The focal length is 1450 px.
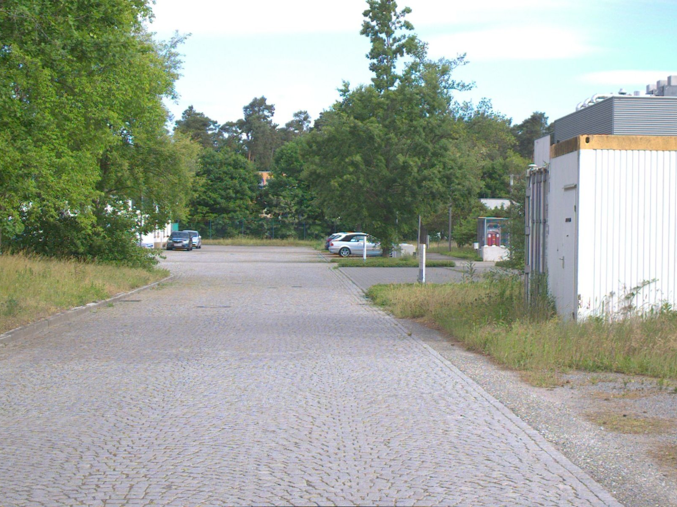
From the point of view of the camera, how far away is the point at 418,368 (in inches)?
651

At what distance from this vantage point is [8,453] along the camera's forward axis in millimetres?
10076

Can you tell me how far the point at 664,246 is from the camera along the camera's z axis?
19289 mm

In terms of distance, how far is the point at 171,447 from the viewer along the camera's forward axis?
10.3 metres

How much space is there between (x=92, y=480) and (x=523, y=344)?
30.8ft

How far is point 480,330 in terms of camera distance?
20.6 meters

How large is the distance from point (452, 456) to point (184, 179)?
1479 inches

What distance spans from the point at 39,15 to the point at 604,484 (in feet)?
41.1

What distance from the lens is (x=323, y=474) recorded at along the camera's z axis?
9142 millimetres

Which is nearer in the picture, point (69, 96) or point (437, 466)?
point (437, 466)

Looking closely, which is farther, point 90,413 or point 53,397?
point 53,397

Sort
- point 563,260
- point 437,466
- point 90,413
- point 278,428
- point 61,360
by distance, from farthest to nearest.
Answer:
1. point 563,260
2. point 61,360
3. point 90,413
4. point 278,428
5. point 437,466

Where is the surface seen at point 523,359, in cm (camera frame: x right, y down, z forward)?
(215, 123, 1693)

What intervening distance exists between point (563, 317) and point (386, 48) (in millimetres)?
55003

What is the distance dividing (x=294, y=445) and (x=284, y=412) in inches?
75.3

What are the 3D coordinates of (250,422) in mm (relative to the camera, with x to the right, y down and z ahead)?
(-711, 1363, 11748)

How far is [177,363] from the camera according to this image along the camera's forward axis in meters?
16.9

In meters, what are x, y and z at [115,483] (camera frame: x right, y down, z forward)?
(-1.36, 1.39, 8.82)

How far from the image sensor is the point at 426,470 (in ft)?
30.6

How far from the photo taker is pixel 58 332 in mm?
23031

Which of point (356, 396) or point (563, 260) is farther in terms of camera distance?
point (563, 260)

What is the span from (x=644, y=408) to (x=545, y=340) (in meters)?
5.01

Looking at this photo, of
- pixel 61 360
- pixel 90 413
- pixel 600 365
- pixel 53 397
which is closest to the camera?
pixel 90 413
